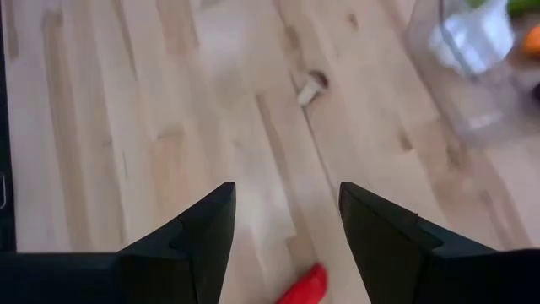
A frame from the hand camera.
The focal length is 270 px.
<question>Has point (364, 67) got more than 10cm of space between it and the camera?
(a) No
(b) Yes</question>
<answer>b</answer>
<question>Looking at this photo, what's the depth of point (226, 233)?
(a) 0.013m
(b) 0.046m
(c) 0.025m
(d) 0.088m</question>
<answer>d</answer>
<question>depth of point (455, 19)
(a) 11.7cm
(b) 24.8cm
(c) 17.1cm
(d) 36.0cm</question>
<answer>b</answer>
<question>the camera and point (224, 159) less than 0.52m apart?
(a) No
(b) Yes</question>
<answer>b</answer>
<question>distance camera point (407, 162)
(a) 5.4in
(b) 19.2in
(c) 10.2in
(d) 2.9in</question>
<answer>c</answer>
